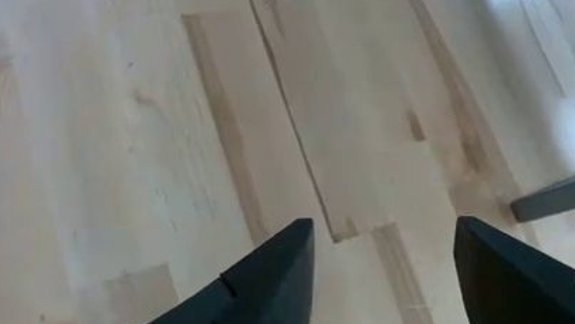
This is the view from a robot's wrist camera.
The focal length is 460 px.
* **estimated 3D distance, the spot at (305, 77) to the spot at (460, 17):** 14.2 cm
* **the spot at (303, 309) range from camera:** 9.1 cm
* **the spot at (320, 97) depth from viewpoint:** 29.0 cm
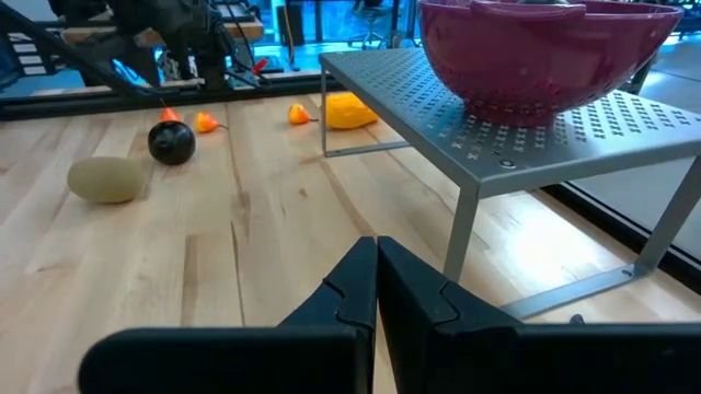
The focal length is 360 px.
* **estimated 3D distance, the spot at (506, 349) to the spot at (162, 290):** 31.0 cm
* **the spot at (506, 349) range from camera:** 3.7 cm
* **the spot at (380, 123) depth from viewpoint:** 60.0 cm
